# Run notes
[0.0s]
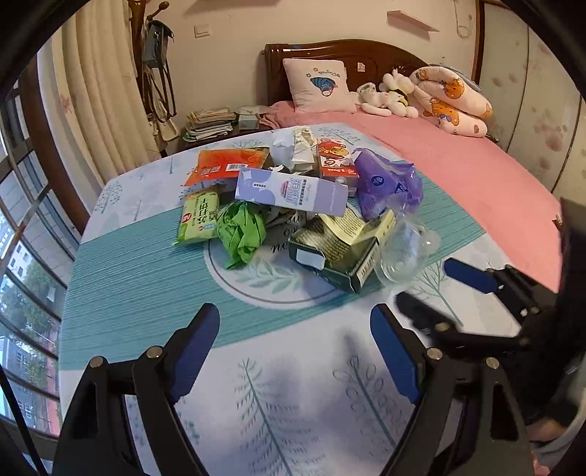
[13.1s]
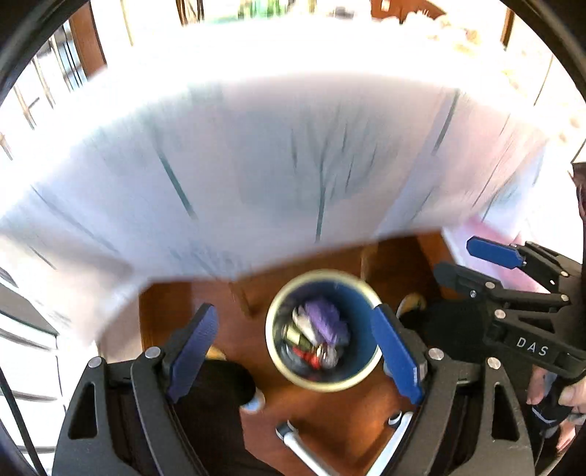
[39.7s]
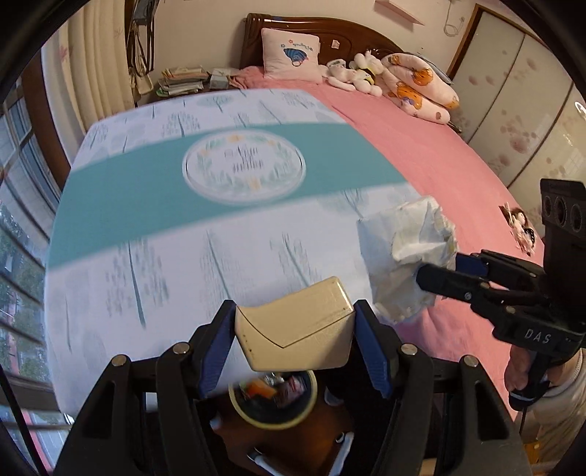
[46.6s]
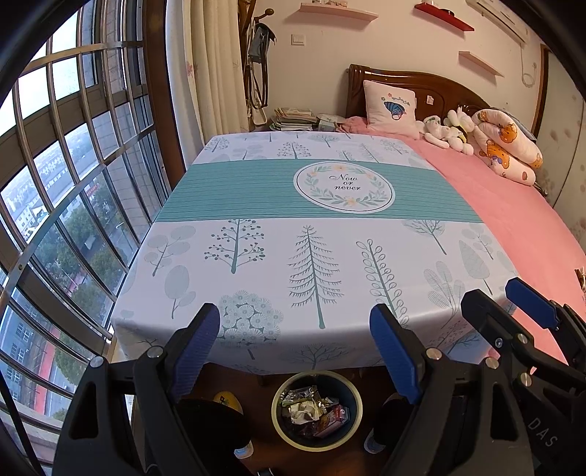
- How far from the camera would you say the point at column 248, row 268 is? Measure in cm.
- 27.1 cm.
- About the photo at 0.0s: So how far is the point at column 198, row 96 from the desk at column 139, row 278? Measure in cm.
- 123.6 cm.
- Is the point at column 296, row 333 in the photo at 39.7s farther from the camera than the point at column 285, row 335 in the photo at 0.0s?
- No.
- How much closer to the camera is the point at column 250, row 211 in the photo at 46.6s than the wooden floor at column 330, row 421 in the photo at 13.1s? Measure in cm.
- 15.0 cm.
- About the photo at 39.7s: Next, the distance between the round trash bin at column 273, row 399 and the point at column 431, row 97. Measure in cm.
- 201.3 cm.
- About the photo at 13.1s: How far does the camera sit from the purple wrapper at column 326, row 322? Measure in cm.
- 53.6 cm.
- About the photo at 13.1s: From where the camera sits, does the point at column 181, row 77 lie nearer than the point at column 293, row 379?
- Yes.
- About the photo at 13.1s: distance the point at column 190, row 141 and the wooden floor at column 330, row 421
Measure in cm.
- 70.8 cm.
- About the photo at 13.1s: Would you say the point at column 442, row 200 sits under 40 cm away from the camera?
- Yes.
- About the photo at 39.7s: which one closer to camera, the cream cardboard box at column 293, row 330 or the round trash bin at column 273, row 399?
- The cream cardboard box.
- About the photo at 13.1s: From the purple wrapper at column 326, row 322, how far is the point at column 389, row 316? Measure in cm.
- 46.9 cm.
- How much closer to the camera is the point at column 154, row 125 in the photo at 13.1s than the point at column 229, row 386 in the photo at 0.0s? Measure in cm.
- 8.3 cm.
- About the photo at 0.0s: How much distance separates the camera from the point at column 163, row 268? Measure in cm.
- 23.6 cm.
